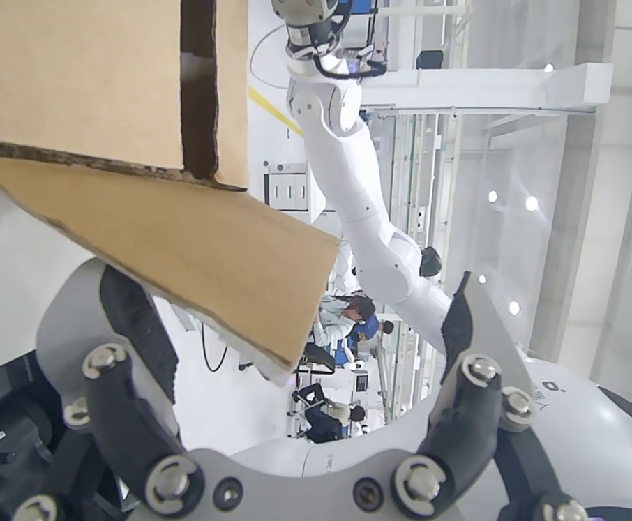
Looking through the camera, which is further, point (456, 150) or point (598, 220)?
point (456, 150)

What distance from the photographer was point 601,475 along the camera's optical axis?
0.961 ft

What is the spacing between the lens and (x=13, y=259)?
26.1 cm

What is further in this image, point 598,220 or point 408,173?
point 408,173

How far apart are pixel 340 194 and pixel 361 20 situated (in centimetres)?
525.0

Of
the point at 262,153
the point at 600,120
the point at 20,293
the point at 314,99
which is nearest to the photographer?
the point at 20,293

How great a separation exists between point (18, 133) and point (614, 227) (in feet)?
20.30

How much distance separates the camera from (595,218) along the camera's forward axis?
4.60 metres

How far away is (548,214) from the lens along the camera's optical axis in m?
5.32

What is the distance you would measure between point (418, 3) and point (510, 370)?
7.14 meters

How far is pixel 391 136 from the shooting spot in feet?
23.18

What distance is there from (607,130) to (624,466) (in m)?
5.61

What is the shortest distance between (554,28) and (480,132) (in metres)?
2.00

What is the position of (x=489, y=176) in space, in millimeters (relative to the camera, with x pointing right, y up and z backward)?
(3354, 1623, -6556)

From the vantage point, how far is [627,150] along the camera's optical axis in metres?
4.29

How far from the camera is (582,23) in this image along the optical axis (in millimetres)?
4432

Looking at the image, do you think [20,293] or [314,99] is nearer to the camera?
[20,293]

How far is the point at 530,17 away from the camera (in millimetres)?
5074

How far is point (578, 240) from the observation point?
487.4cm

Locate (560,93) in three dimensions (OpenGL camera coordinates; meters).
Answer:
(3.320, 2.277, -4.484)

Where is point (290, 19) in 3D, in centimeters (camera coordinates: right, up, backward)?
(-3.0, 28.4, -38.4)

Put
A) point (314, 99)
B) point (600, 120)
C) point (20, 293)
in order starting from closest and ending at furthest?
point (20, 293) → point (314, 99) → point (600, 120)

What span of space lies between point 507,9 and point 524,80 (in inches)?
64.93
